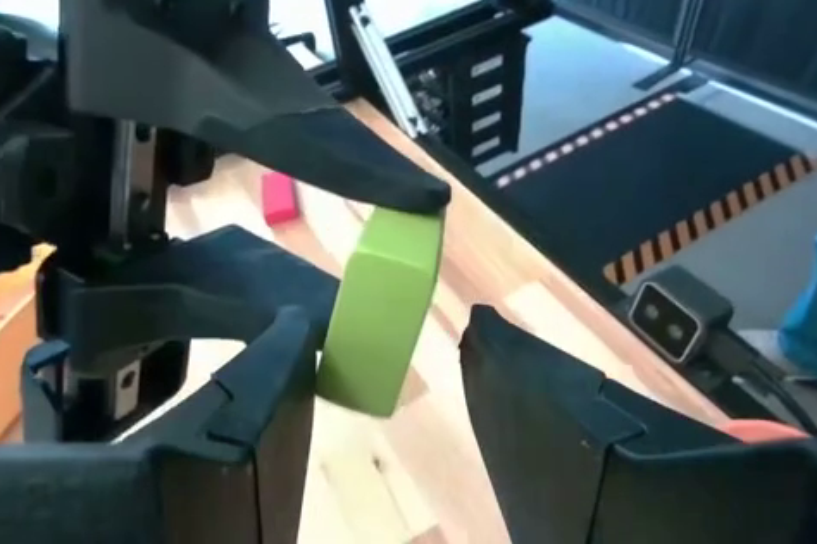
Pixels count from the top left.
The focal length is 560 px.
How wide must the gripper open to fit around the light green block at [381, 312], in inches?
I'd say 0.6 inches.
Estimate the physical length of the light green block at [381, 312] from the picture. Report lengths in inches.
1.4 inches end to end.
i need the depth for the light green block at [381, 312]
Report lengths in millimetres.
Looks like 91 millimetres.
